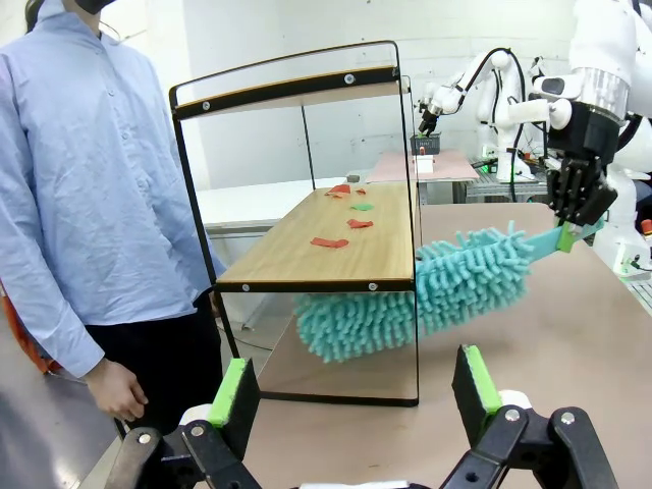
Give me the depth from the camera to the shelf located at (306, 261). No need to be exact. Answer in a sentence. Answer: It's 387 mm away.
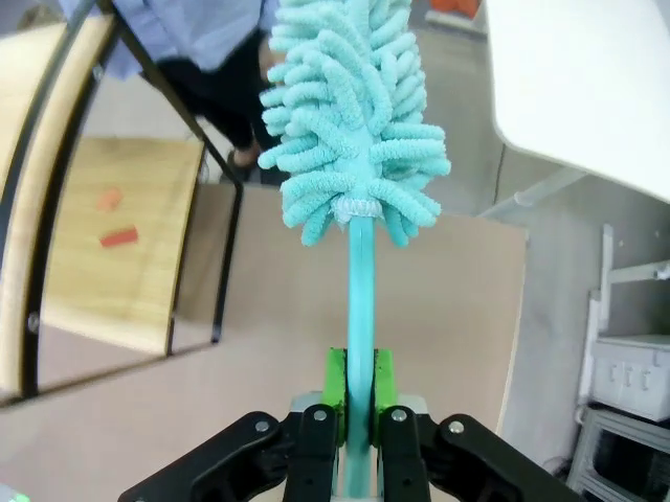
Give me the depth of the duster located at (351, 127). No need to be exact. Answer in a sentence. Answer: It's 122 mm away.
